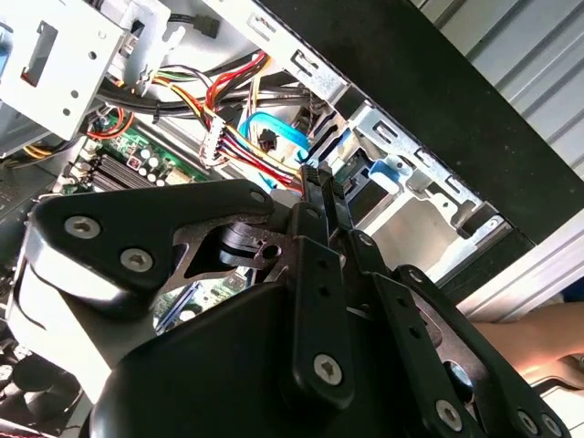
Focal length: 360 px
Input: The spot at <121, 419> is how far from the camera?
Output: The camera is 2.0 inches from the spot at <121, 419>.
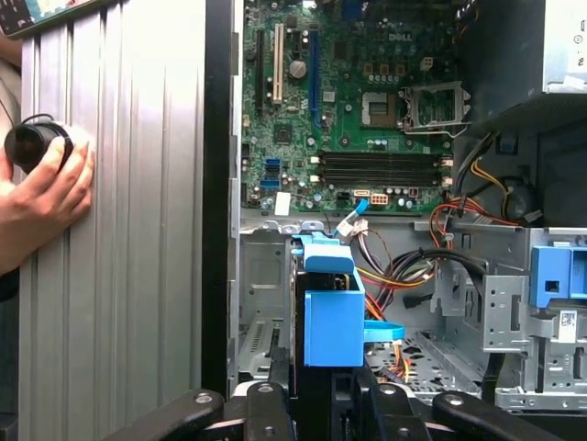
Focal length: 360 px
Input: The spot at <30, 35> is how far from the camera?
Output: The camera is 17.0 inches from the spot at <30, 35>.
